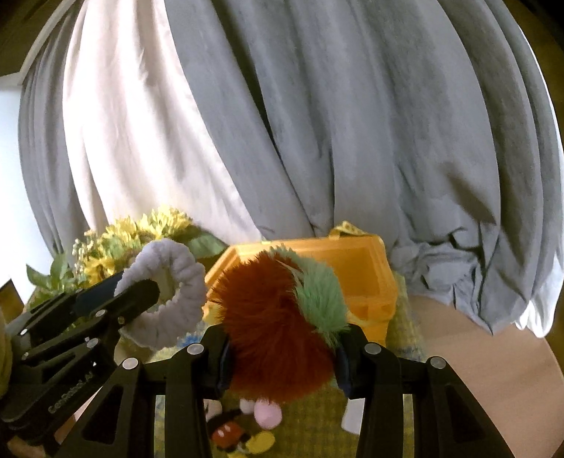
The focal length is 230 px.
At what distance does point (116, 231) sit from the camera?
13.80 inches

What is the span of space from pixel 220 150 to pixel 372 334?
42.8 cm

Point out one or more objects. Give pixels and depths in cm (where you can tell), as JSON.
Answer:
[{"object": "bare wooden tabletop", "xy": [482, 378]}, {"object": "scrunchie", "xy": [168, 291]}, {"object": "orange basket", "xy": [360, 271], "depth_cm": 41.9}]

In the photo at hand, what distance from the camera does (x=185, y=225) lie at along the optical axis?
1.438ft

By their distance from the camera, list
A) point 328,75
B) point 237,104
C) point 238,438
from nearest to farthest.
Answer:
1. point 238,438
2. point 328,75
3. point 237,104

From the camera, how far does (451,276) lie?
1.175ft

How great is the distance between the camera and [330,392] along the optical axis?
0.262m

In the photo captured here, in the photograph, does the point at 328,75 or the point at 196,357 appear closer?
the point at 196,357

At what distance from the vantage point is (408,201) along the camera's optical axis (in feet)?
1.365

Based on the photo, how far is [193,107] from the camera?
0.432 meters

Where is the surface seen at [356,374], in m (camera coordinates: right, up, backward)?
(0.025, -0.048, -0.061)

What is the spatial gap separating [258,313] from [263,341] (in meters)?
0.011

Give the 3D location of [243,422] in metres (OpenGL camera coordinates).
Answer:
(-0.055, -0.271, -0.230)

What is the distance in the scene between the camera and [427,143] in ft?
0.979

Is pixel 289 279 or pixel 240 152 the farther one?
pixel 240 152

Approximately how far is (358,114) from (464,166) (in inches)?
7.36

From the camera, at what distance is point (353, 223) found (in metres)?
0.404

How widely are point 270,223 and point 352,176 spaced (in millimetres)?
187
